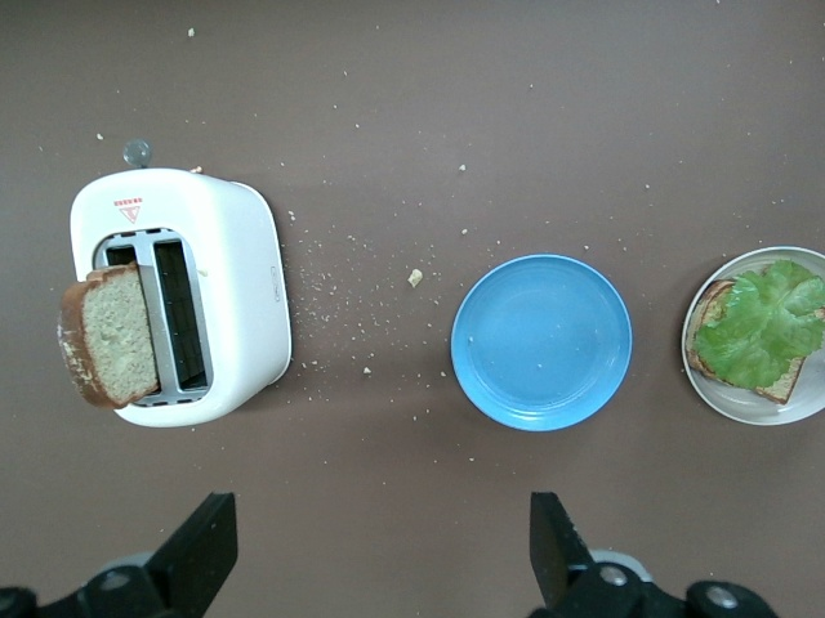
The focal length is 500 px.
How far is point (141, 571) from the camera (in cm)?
10.8
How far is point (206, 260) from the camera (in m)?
0.409
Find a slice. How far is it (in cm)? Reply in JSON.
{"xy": [105, 335], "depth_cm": 37.1}
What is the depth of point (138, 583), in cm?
10.2
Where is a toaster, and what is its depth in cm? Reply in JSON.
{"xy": [199, 232], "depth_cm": 40.7}
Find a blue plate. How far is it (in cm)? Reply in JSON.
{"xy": [543, 337], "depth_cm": 56.3}
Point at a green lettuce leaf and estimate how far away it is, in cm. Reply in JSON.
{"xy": [768, 325], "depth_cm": 52.1}
